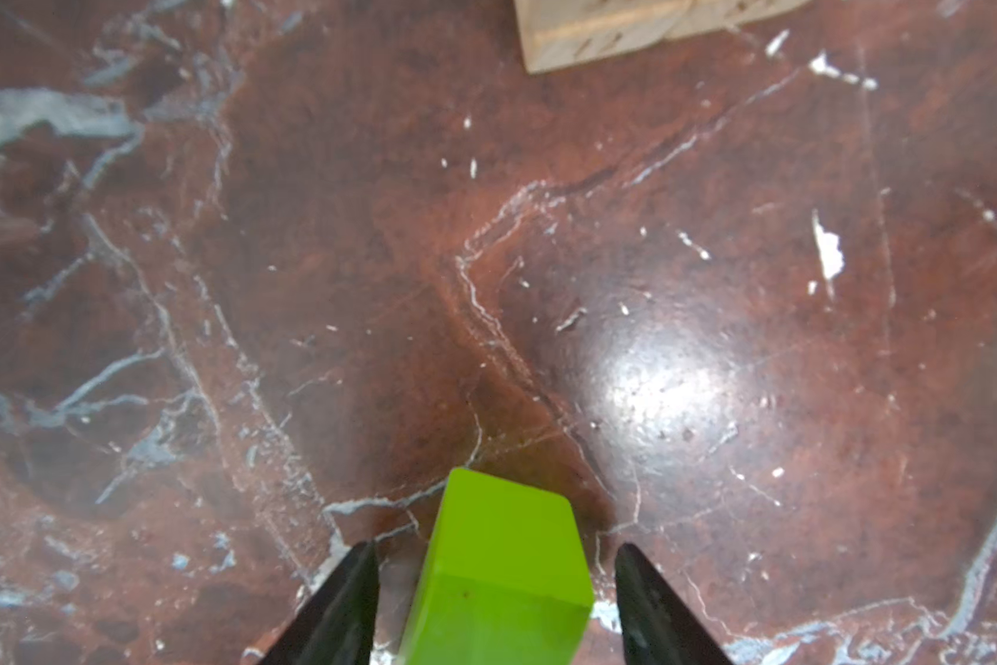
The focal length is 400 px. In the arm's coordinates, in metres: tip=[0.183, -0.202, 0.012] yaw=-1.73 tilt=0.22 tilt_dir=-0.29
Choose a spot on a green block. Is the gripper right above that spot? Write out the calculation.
Green block: pixel (505, 592)
Going straight down, the gripper lands at: (497, 572)
Gap right in the picture ≈ 0.000 m
Gap up in the picture ≈ 0.017 m, ignoring height (the point only appears below the landing spot because of the viewpoint)
Picture right, in the arm's axes = (cos(yaw), sin(yaw)) = (cos(-1.73), sin(-1.73)) = (-0.159, -0.987)
Picture up, in the arm's axes = (-sin(yaw), cos(yaw)) = (0.987, -0.159)
Move = gap right × picture right + gap up × picture up = 0.000 × (-0.159, -0.987) + 0.017 × (0.987, -0.159) = (0.017, -0.003) m
Target = tip + move = (0.183, -0.202) + (0.017, -0.003) = (0.200, -0.205) m
Distance to move = √(0.017² + (-0.003)²) = 0.017 m
Lined up (within 0.02 m)? 0.017 < 0.02, so yes
